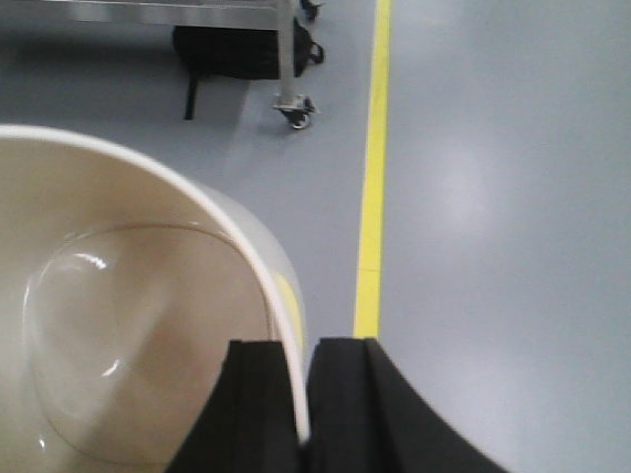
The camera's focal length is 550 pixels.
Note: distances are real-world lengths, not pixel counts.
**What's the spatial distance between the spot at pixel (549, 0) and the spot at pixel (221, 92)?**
132.8cm.

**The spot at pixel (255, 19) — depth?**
142.8cm.

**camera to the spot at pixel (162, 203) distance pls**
17.9cm.

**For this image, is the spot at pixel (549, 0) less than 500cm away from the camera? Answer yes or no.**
Yes.

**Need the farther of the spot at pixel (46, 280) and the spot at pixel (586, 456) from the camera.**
The spot at pixel (586, 456).

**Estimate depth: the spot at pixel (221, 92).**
183.3cm.

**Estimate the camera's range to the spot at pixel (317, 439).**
9.5cm.

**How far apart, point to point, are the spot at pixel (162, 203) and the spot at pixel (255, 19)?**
137.0cm.

